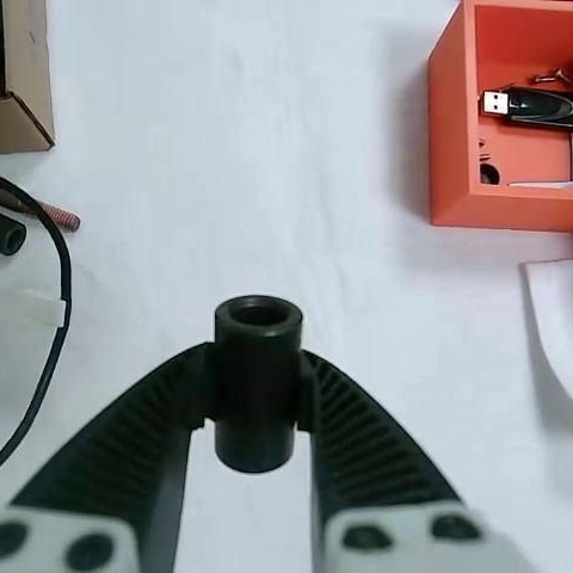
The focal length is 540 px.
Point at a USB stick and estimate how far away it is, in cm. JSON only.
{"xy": [537, 106], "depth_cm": 29.4}
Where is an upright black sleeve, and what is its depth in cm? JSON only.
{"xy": [257, 342], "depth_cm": 12.4}
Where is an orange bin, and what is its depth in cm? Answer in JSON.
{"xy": [454, 142], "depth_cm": 26.5}
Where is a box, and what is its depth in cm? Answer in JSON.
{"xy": [12, 115], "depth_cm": 25.5}
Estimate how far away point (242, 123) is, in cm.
29.8
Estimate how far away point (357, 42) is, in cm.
31.0
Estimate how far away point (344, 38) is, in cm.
31.0
